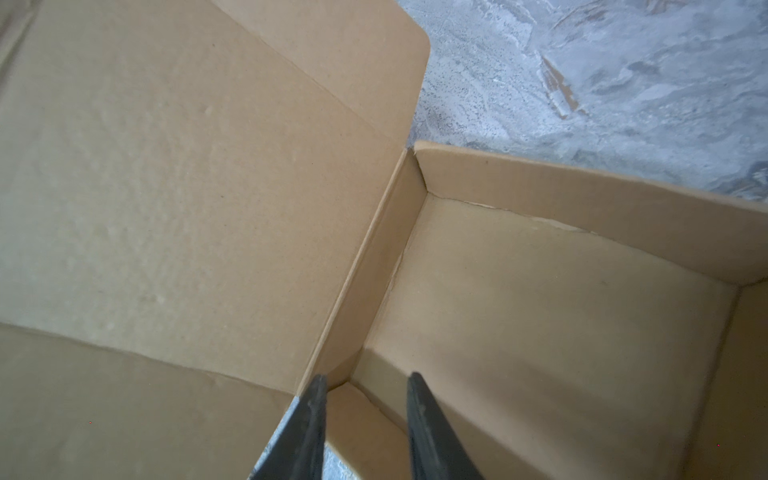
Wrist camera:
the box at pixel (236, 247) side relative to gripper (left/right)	left
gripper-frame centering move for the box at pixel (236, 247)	5.1 centimetres to the left, then 3.3 centimetres up
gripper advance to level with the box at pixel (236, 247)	3.5 centimetres
